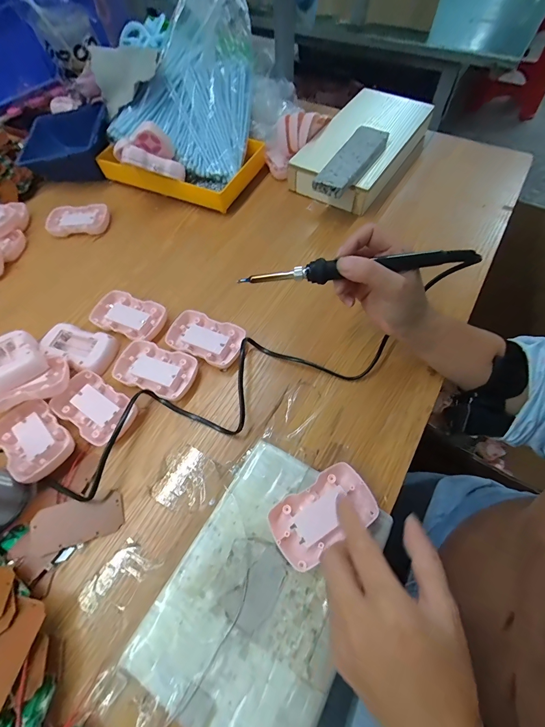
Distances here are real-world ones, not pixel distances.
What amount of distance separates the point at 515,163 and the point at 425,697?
30.58 inches

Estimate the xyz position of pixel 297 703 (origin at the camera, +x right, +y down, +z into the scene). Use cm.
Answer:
(1.8, 24.2, 22.4)

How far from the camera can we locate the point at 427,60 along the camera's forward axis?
0.71 metres

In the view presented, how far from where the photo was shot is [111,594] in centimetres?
26.4

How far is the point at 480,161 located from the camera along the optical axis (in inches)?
23.50

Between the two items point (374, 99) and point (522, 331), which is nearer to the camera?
point (374, 99)

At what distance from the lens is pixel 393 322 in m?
0.30

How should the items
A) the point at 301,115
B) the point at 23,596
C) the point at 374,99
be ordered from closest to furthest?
the point at 23,596, the point at 301,115, the point at 374,99

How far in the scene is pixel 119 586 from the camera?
266mm

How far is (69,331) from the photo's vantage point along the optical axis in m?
0.38

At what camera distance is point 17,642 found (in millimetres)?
230

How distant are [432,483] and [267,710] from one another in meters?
0.30

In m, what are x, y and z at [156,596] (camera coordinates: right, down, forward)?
(-0.095, 0.192, 0.259)

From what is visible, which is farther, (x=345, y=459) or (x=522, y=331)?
(x=522, y=331)

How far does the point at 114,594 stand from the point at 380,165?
1.957 feet

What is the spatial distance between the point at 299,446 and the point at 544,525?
0.19m

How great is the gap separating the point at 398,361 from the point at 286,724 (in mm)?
319

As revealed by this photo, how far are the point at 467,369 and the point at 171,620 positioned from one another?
34.5cm

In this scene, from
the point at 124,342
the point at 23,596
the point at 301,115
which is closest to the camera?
the point at 23,596

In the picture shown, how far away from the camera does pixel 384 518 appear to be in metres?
0.28

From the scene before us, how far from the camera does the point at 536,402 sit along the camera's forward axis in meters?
0.31

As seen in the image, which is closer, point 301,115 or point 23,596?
point 23,596

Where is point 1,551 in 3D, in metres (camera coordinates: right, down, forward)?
(-0.236, 0.164, 0.274)
